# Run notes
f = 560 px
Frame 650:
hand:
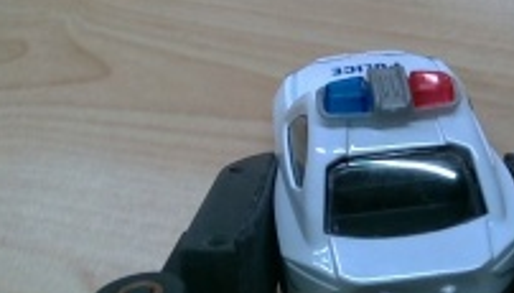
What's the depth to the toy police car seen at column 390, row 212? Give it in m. 0.074
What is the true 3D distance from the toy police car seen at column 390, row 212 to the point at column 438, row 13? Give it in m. 0.083
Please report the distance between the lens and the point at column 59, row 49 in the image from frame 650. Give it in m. 0.156
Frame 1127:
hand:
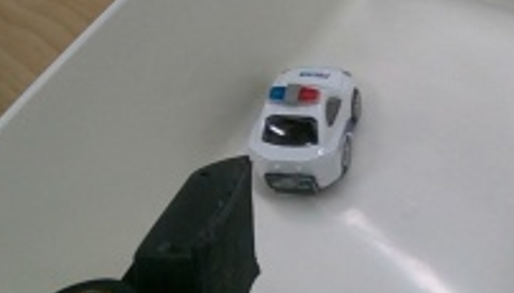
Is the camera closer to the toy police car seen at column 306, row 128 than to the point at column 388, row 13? yep
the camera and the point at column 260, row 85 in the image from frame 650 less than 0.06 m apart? nope
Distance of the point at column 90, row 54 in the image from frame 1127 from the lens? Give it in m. 0.197
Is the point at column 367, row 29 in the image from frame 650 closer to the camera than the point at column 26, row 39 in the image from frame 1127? yep
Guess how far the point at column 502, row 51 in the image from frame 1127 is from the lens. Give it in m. 0.258
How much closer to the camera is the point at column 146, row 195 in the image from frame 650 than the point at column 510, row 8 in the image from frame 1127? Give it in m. 0.139
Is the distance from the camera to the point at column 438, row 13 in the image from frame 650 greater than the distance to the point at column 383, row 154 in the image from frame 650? yep
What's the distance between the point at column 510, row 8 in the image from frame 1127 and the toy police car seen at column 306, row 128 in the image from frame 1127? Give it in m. 0.133
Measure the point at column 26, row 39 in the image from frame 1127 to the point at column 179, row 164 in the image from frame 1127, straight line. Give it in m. 0.171
